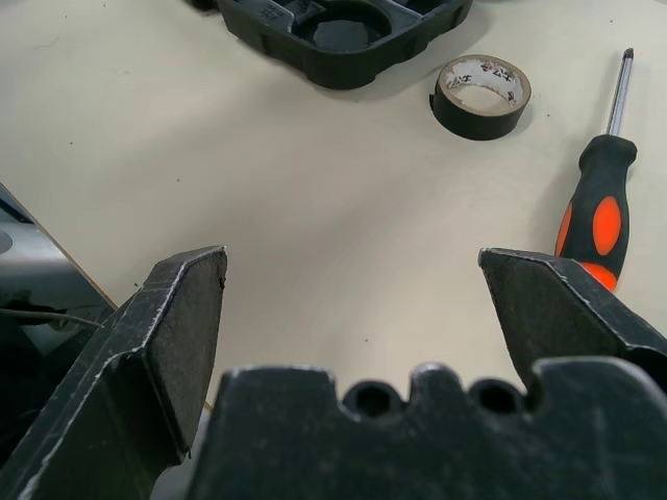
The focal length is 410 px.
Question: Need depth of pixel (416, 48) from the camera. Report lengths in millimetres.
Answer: Looking through the camera, pixel (416, 48) is about 267 mm away.

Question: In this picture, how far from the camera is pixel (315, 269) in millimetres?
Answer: The image puts pixel (315, 269) at a depth of 197 mm.

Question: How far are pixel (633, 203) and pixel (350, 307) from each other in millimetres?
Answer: Straight-line distance, pixel (633, 203) to pixel (350, 307): 155 mm.

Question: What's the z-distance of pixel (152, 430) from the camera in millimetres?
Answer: From the lens, pixel (152, 430) is about 63 mm away.

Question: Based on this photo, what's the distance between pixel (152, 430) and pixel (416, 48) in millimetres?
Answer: The real-world distance between pixel (152, 430) and pixel (416, 48) is approximately 272 mm.

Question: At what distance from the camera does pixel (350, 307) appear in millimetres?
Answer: Relative to the camera, pixel (350, 307) sits at a depth of 186 mm.

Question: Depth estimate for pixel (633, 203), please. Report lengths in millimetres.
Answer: The distance between the lens and pixel (633, 203) is 208 mm.

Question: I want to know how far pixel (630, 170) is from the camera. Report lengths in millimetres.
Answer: In this image, the depth of pixel (630, 170) is roughly 218 mm.

